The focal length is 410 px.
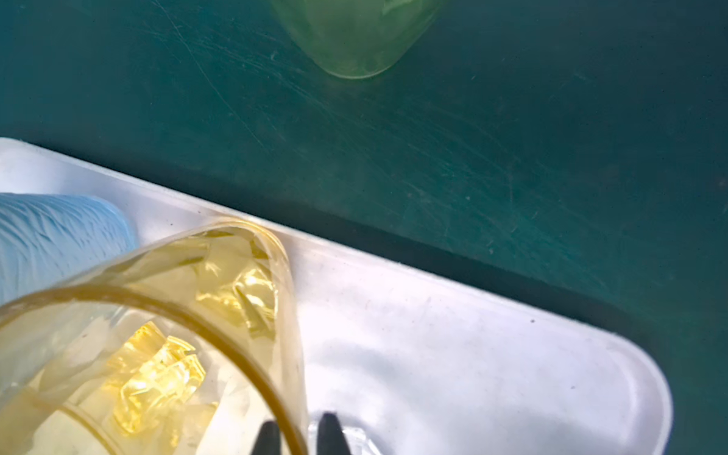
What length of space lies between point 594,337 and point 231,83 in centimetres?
21.3

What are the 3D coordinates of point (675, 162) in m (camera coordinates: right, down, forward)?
(0.140, -0.029, 0.219)

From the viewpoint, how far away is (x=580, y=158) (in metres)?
0.217

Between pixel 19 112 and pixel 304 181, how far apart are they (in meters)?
0.172

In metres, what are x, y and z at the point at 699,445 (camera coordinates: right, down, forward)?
(0.153, 0.095, 0.232)

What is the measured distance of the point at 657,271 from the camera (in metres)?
0.223

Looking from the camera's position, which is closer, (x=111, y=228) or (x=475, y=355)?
(x=111, y=228)

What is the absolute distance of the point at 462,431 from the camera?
8.89 inches

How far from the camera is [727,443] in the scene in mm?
232

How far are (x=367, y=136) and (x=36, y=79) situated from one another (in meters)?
0.192

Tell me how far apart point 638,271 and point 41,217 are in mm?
270

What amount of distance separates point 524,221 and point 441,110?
6.5cm

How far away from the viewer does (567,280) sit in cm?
22.3

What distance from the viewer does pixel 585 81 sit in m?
0.214

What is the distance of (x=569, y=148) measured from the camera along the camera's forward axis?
8.53 inches

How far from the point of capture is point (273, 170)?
213mm

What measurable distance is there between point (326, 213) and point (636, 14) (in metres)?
0.167

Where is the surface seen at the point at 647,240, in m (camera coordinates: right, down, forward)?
(0.129, 0.005, 0.222)

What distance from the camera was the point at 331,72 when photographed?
8.22 inches
